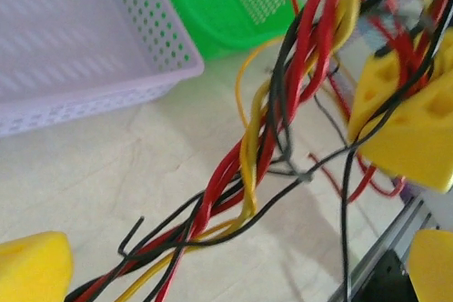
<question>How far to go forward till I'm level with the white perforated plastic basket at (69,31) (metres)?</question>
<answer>about 0.34 m</answer>
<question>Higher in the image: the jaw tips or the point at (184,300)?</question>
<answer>the jaw tips</answer>
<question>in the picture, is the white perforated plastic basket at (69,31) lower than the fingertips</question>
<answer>no</answer>
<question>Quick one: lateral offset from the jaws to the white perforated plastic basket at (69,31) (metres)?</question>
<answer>left by 0.19 m</answer>
